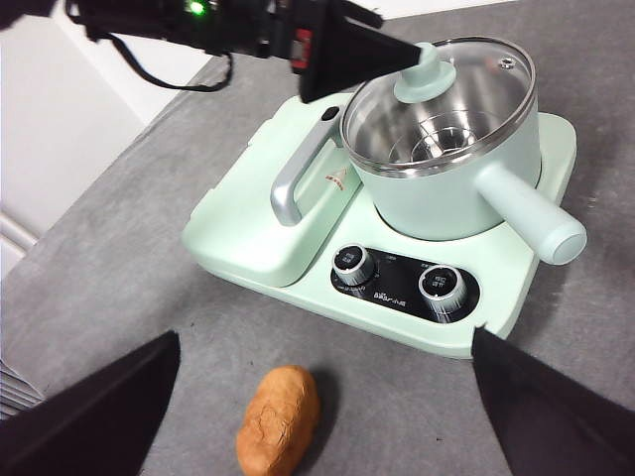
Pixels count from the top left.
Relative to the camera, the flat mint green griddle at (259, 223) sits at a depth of 44.9 cm.
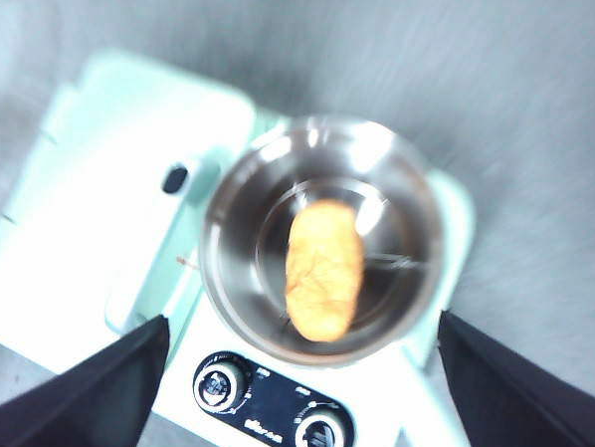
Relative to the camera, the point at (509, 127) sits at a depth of 40.9 cm.
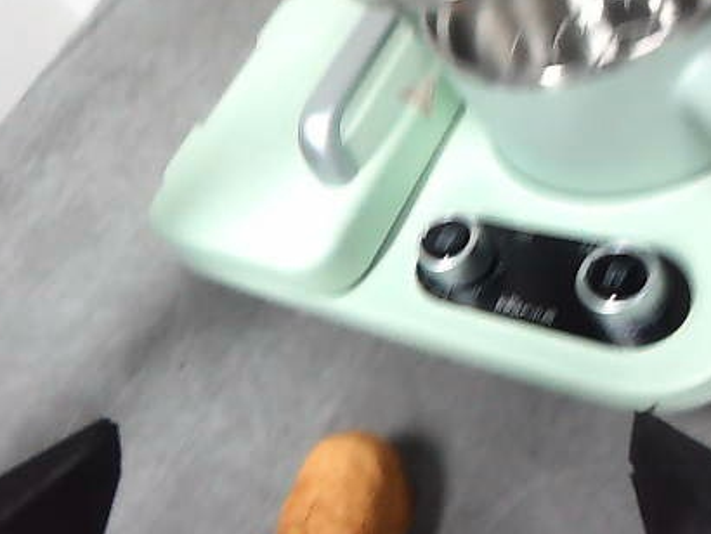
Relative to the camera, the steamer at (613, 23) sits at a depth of 34.6 cm.
